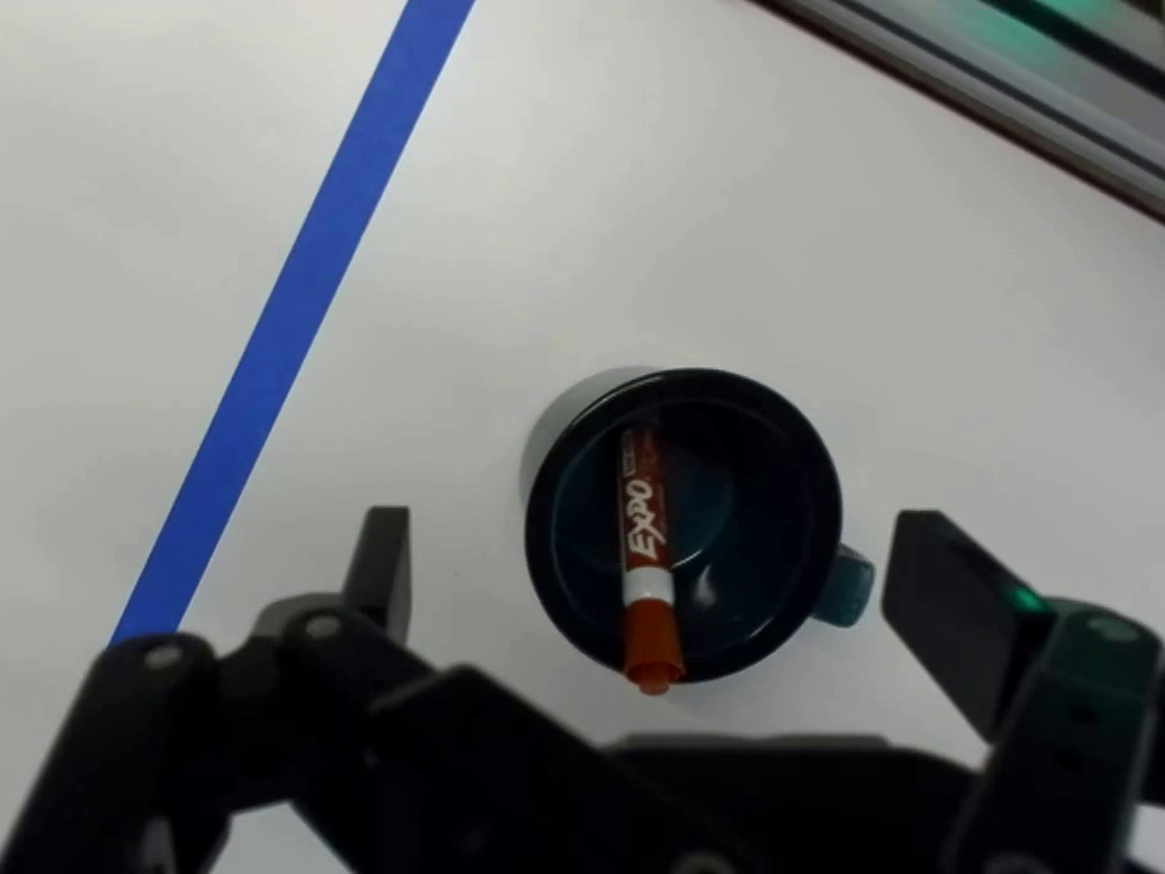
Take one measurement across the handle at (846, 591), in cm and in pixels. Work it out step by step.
Physical span ≈ 2.6 cm
Edges: (833, 625), (861, 555)
Span in pixels = √((861 − 833)² + (625 − 555)²) = 75 px
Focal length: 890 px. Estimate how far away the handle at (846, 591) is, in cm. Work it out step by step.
Distance = focal length × physical span ÷ span in pixels = 890 × 2.6 ÷ 75 = 30.9 cm
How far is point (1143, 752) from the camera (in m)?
0.09
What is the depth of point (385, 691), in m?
0.10
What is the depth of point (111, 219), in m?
0.36
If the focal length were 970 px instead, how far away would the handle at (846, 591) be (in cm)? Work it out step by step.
Distance = focal length × physical span ÷ span in pixels = 970 × 2.6 ÷ 75 = 33.6 cm
